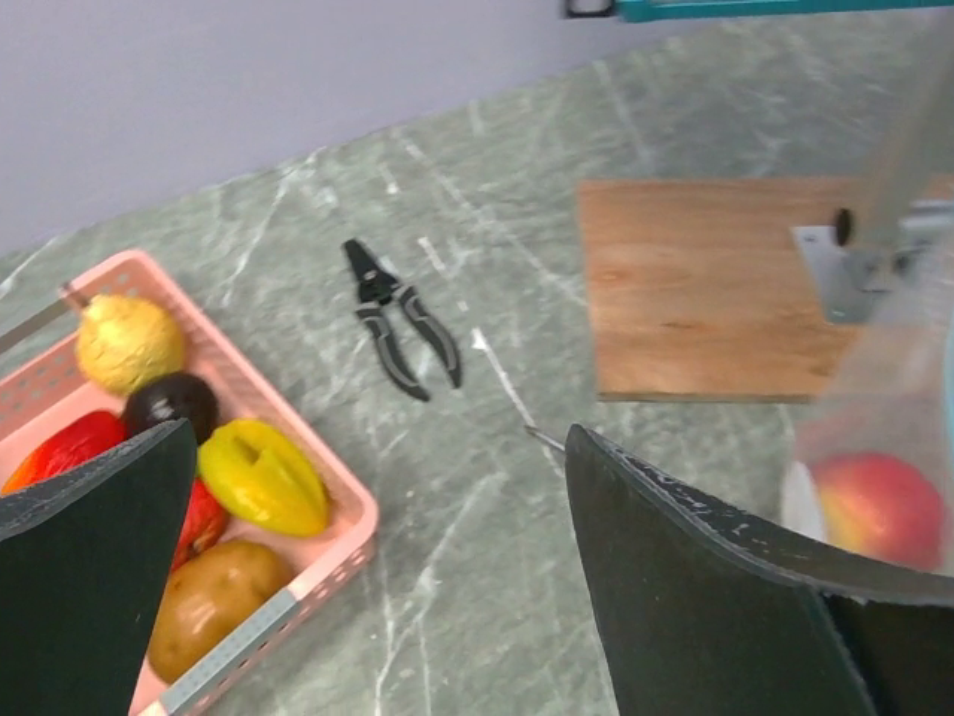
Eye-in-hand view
What about the yellow pepper at pixel x=260, y=476, within 23in of the jaw tips? Answer yes or no.
Answer: yes
